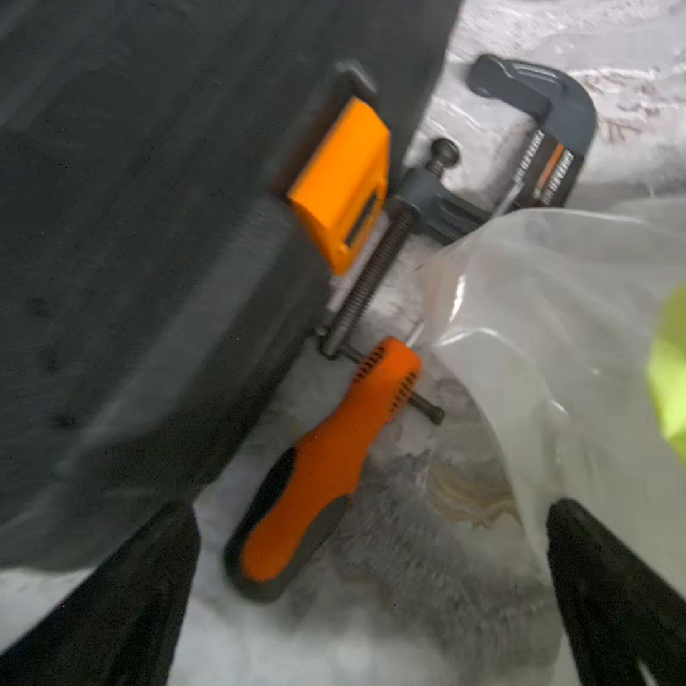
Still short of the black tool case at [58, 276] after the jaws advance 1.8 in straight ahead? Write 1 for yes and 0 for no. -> 0
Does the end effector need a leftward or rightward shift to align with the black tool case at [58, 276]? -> Left.
